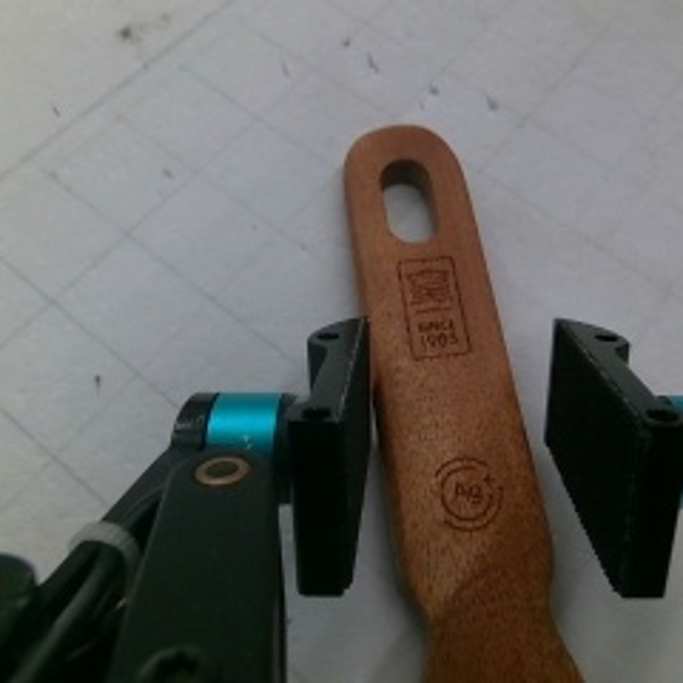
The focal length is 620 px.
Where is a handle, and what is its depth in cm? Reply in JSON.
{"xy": [470, 522], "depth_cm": 8.5}
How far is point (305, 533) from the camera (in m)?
0.072
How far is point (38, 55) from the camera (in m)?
0.143
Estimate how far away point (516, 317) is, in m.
0.123
